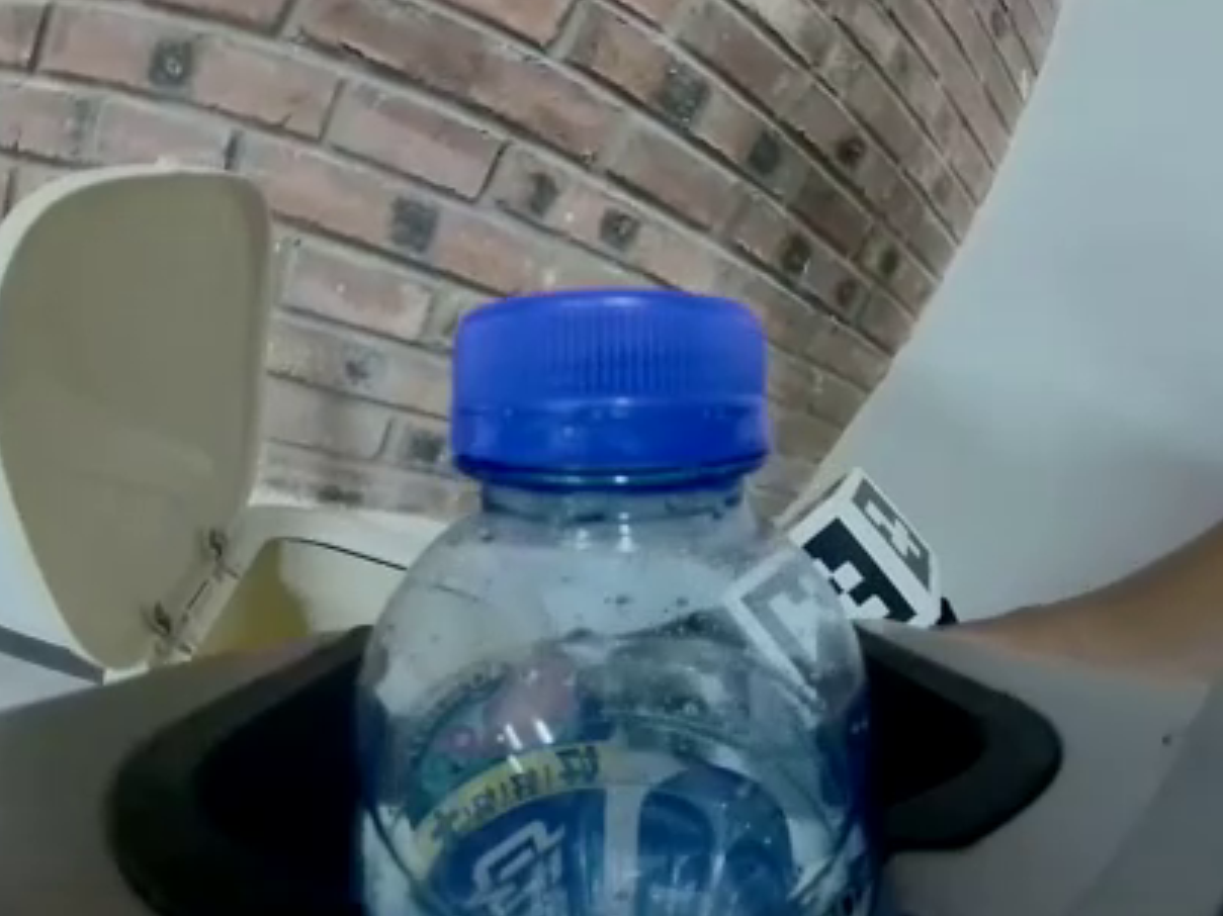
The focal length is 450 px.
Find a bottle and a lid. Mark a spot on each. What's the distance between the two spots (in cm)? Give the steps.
Bottle: at (614, 690), depth ≈ 6.8 cm
Lid: at (620, 383), depth ≈ 7.5 cm
Gap across the image ≈ 5.0 cm
Depth gap = 7.5 − 6.8 = 0.7 cm
Distance = √(gap across the image² + depth gap²) = √(5.0² + 0.7²) = 5.0 cm
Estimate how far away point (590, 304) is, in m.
0.08
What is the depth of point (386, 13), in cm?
22.7
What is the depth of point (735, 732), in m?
0.07
